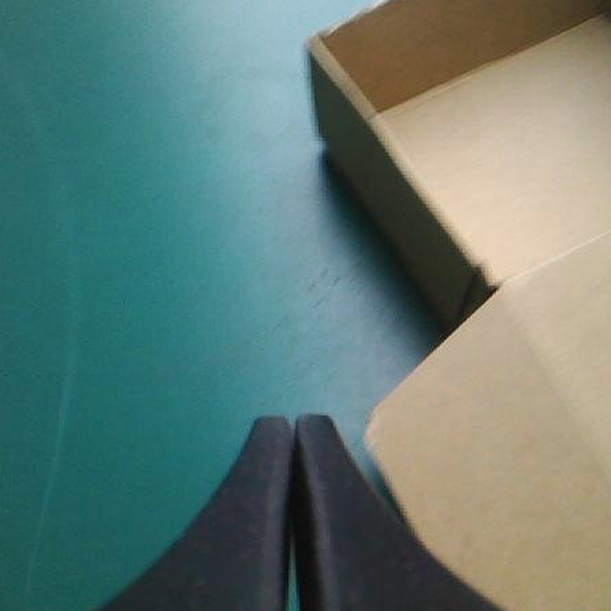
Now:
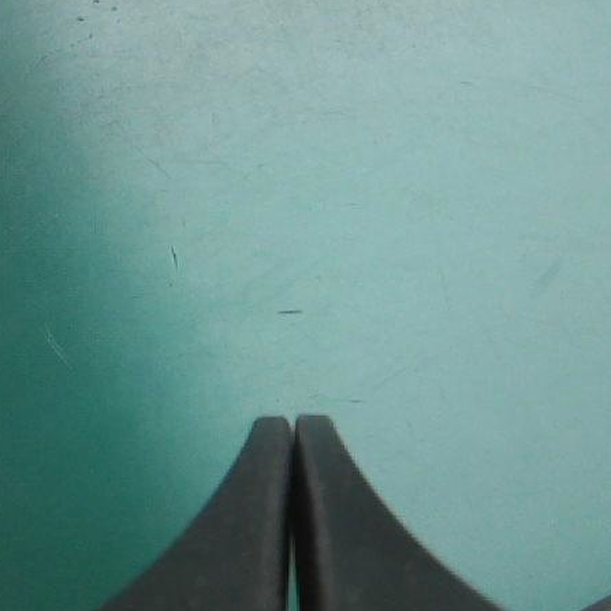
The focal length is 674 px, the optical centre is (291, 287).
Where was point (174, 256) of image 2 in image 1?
hidden
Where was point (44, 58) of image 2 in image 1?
[287, 316]
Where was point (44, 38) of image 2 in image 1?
[288, 299]
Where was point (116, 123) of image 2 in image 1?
[332, 380]
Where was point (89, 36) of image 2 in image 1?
[319, 302]
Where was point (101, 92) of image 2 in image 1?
[324, 351]
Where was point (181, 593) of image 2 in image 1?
on the gripper
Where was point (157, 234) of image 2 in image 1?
hidden
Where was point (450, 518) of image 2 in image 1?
out of view
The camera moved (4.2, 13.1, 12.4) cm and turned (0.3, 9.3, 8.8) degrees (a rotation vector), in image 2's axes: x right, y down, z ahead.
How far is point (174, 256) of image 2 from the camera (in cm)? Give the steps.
Match in image 1: hidden, so can't triangulate
Estimated depth ≈ 26.4 cm
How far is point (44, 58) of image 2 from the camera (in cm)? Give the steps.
Match in image 1: (287, 316)
Lens distortion: small
Without the rotation = (287, 316) rotated by (-0.3, -9.3, -8.8) degrees = (182, 329)
Disparity in y = 329 - 58 = 271 px
Pixels from centre = 329 - 287 = 42 px
Depth = (focal length · move down - pixels from centre · move ahead) / disparity = (674 · 13.1 - 42 · 12.4) / 271 = (8829.4 - 520.8) / 271 = 8308.6 / 271 = 30.7 cm
